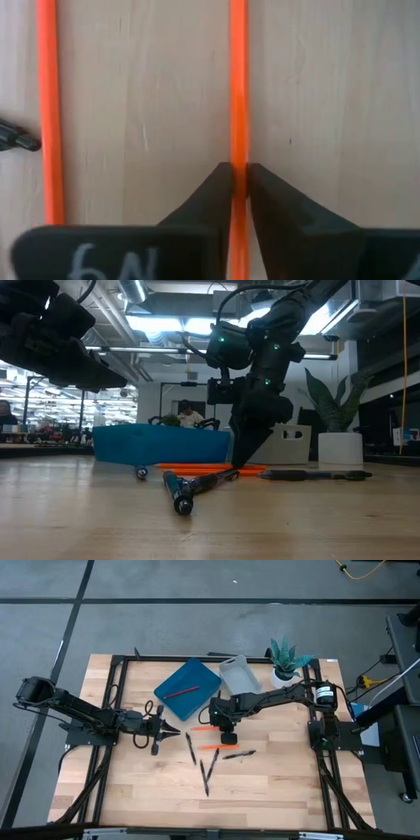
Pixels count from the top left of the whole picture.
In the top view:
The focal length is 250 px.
Relative to the camera, the orange pencil at 238,92 sits at a depth of 10.1 cm.
The up/down move of the end effector in its own frame that lines it up with the orange pencil at 238,92 is 3.7 cm up.
